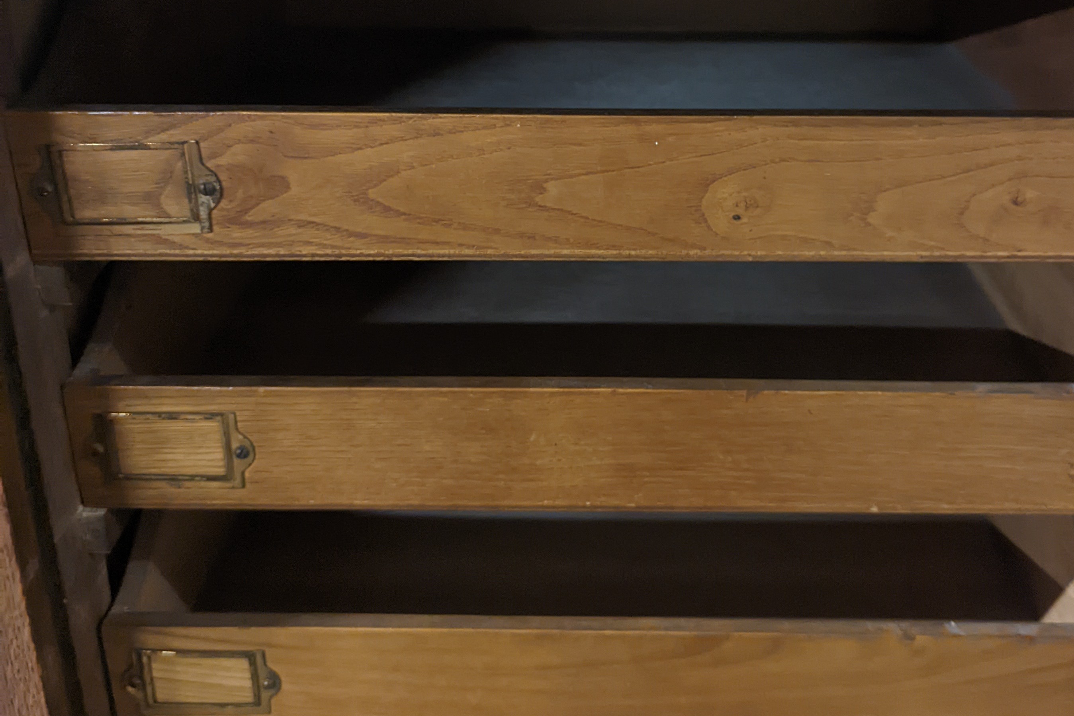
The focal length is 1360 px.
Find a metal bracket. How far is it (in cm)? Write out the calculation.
Pixel: (126, 191)
Endpoints: (31, 180), (221, 189)
Size in the image = √((221 − 31)² + (189 − 180)²) = 190 px
Actual size ≈ 6.4 cm
Depth = focal length × actual size / size in the image = 1360 × 6.4 / 190 = 45.8 cm
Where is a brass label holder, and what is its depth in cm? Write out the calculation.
Pixel: (186, 167)
Endpoints: (30, 183), (221, 189)
Size in the image = √((221 − 30)² + (189 − 183)²) = 191 px
Actual size ≈ 6.4 cm
Depth = focal length × actual size / size in the image = 1360 × 6.4 / 191 = 45.6 cm
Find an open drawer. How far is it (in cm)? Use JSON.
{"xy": [618, 392], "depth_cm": 48.9}
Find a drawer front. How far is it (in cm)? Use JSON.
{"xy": [626, 445], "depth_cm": 49.6}
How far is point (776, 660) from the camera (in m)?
0.527
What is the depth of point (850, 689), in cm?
53.2
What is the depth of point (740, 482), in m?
0.500
